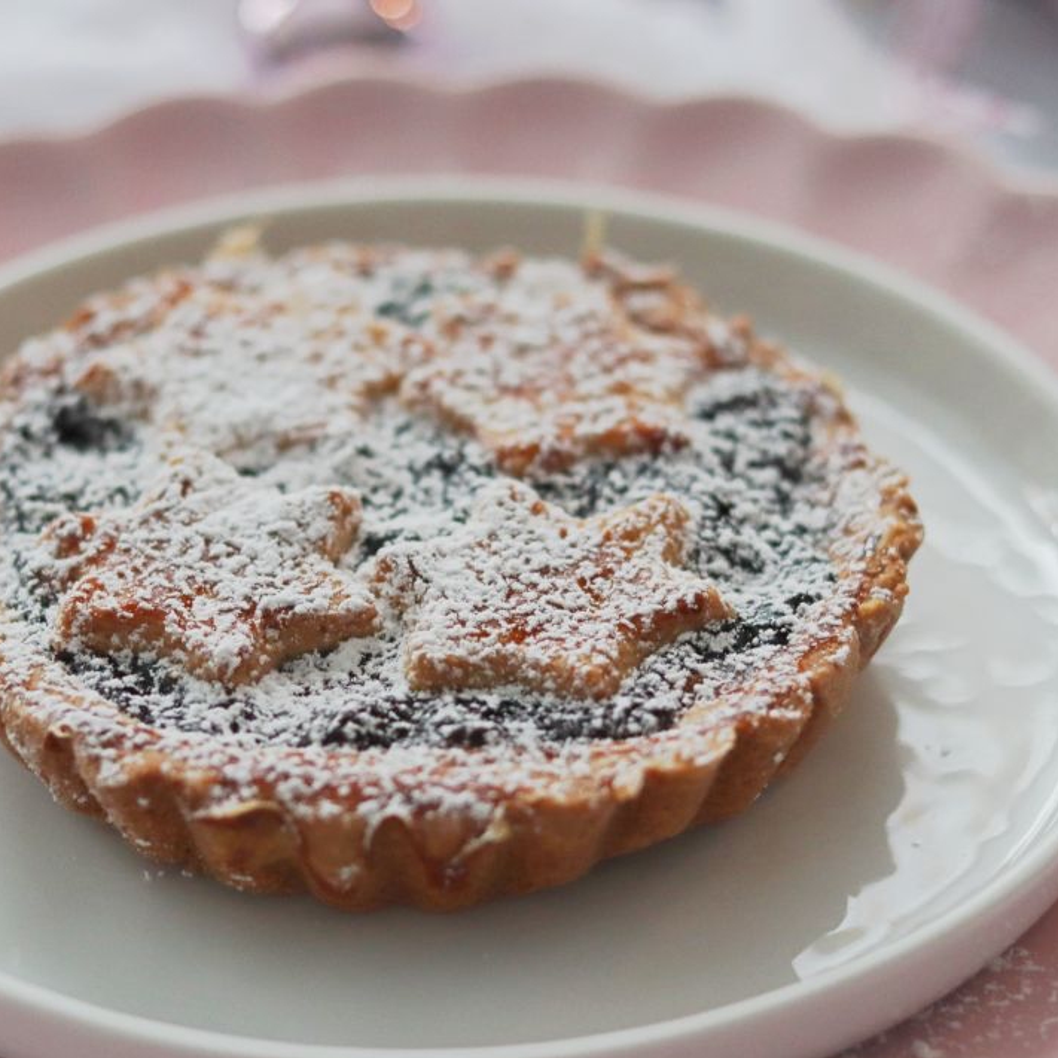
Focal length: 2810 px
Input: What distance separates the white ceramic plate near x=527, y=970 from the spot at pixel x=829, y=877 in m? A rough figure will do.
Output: Approximately 0.04 m
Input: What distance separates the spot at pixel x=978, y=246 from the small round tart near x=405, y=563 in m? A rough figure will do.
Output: Approximately 0.13 m
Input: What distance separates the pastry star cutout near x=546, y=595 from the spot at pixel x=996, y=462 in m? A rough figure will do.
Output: Approximately 0.09 m
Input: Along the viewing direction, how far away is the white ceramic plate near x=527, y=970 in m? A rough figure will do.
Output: Approximately 0.31 m
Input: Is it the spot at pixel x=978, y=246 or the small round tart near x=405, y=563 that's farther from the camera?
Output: The spot at pixel x=978, y=246
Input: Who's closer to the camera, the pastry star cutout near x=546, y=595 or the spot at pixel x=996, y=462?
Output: The pastry star cutout near x=546, y=595
